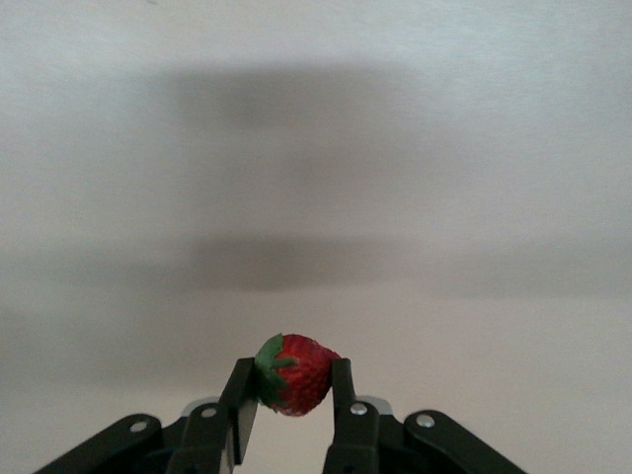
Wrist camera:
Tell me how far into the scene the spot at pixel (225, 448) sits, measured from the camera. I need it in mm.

Somewhere near 100 millimeters.

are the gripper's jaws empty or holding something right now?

holding something

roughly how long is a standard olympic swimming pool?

an olympic swimming pool is 50 metres long.

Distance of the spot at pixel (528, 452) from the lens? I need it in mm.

Its depth is about 309 millimeters.

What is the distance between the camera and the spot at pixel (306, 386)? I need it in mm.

I'd estimate 144 millimeters.

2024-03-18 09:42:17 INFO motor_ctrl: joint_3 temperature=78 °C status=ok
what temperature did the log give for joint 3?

the log gives 78 °C for joint 3.

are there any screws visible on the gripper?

yes, there are

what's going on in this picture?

a black two-fingered gripper is holding a red strawberry in front of a plain, pale surface with soft shadows on it.

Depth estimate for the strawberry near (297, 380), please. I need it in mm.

I'd say 143 millimeters.

